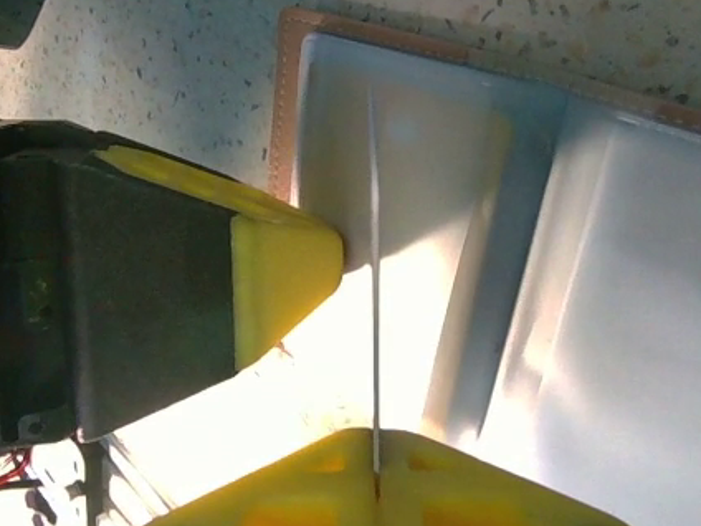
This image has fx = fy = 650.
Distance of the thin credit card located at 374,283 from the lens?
~15.8 centimetres
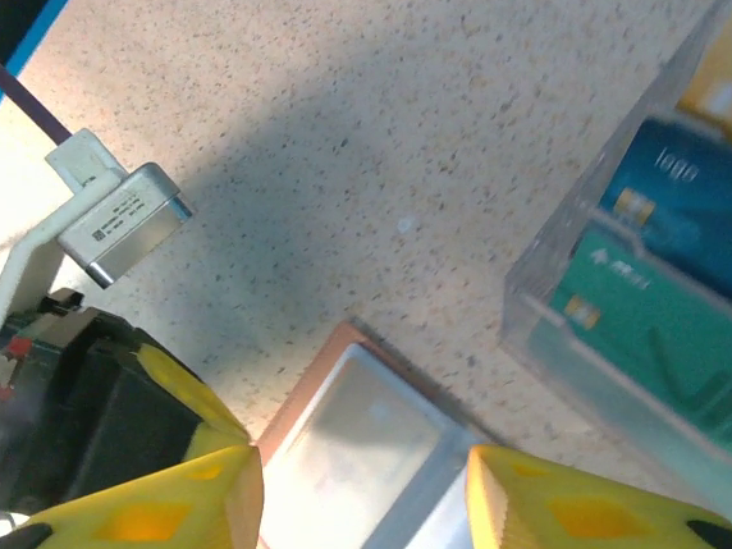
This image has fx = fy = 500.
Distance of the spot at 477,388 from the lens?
~20.4 centimetres
